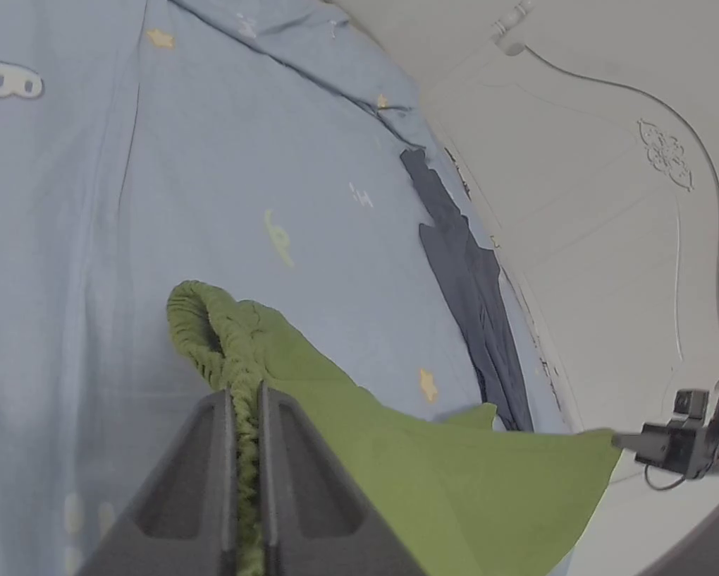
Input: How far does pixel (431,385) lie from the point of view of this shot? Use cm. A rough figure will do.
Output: Maybe 41 cm.
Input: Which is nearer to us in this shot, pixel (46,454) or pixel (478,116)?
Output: That would be pixel (46,454).
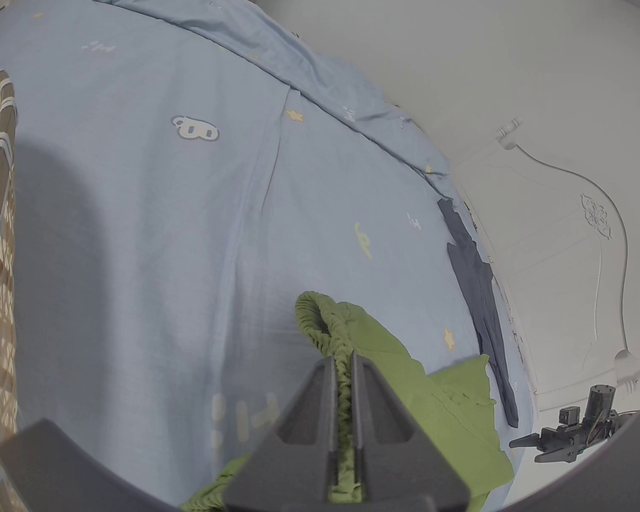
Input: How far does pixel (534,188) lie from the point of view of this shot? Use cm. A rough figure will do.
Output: Maybe 71 cm.
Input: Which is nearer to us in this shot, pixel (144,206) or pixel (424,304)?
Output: That would be pixel (144,206).
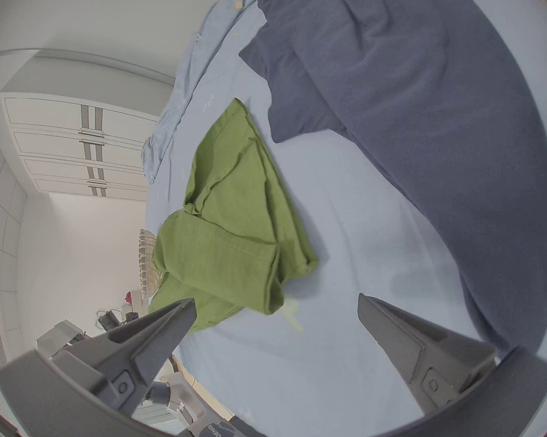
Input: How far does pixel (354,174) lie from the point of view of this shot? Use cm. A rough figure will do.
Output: Maybe 12 cm.
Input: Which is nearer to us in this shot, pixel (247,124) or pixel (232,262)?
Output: That would be pixel (232,262).
